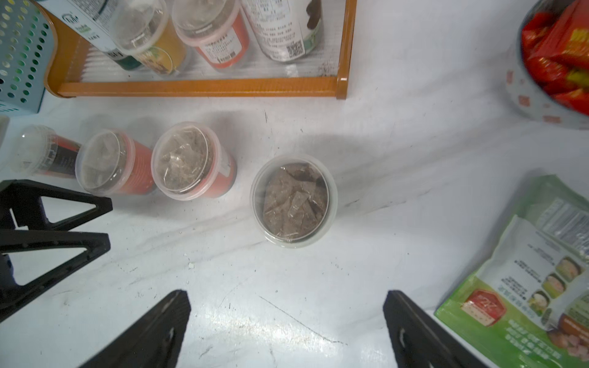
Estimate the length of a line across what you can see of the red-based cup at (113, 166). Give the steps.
True size: about 7.2 cm
Edge pixels: (112, 130), (115, 193)
Size in pixels = sqrt((115 - 112)^2 + (193 - 130)^2) = 63 px
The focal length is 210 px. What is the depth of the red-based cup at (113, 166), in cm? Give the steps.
Distance from the camera = focal length * true size / size in pixels = 210 * 7.2 / 63 = 24.0 cm
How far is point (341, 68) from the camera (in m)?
0.222
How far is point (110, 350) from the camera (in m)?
0.062
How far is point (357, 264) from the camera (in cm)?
21.2
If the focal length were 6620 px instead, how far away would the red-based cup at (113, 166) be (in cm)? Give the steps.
Distance from the camera = focal length * true size / size in pixels = 6620 * 7.2 / 63 = 756.6 cm
